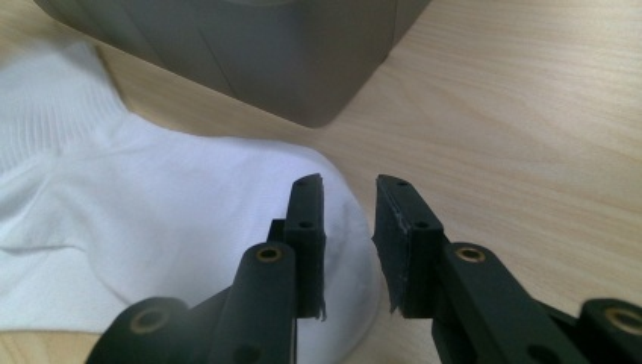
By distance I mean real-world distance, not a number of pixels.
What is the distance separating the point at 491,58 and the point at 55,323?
23.8 centimetres

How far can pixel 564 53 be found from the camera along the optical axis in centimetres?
17.1

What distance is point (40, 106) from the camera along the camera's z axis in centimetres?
19.9

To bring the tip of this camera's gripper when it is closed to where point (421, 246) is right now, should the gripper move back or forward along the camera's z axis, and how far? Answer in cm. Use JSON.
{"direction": "back", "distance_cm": 4.2}

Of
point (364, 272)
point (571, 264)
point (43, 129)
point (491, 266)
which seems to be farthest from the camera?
point (43, 129)

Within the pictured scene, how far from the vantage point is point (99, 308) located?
0.432 ft

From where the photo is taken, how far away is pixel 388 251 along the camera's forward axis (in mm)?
82

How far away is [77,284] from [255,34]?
0.128 meters

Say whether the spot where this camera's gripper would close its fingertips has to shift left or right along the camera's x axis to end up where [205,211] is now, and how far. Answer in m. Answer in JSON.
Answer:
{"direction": "left", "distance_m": 0.052}

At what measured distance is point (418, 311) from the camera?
73 millimetres

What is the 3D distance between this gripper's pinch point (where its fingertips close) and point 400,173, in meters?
0.044

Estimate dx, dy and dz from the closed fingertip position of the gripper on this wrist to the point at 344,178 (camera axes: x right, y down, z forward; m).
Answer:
(0.002, -0.008, 0.034)

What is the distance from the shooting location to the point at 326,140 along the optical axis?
161 mm

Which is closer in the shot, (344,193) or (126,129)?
(344,193)

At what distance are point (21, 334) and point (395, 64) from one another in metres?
0.212

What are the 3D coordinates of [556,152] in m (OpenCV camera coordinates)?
(0.102, -0.013, 0.141)

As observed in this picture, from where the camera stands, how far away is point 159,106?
19.3cm

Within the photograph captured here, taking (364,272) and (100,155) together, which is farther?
(100,155)

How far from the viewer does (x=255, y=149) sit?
0.445 ft

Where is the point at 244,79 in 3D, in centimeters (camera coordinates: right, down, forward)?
(-3.6, -4.9, 15.8)

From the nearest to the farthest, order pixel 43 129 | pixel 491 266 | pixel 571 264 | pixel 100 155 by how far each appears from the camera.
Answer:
pixel 491 266 < pixel 571 264 < pixel 100 155 < pixel 43 129

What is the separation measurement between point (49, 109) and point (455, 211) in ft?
0.765

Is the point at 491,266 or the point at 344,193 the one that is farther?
the point at 344,193

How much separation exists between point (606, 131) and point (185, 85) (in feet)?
0.714

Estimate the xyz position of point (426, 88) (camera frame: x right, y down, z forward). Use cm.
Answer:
(5.5, -4.8, 17.1)

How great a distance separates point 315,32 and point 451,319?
0.100 metres

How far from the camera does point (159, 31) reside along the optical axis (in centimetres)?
16.6
